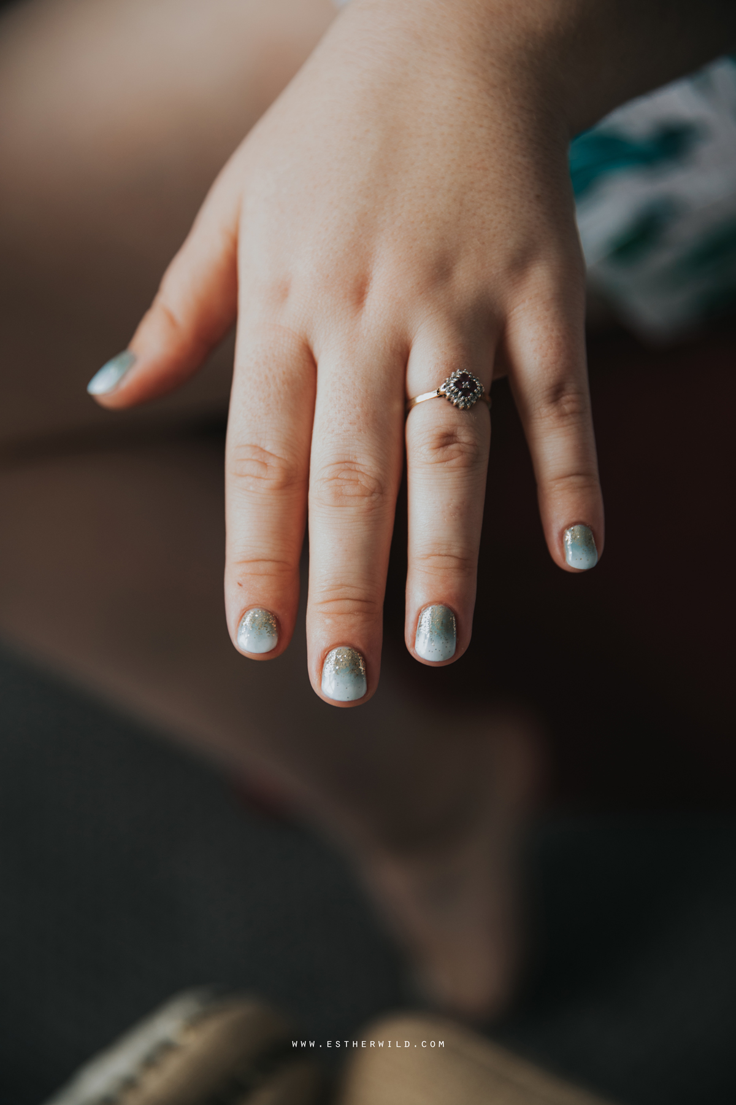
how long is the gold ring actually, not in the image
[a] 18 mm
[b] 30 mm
[a] 18 mm
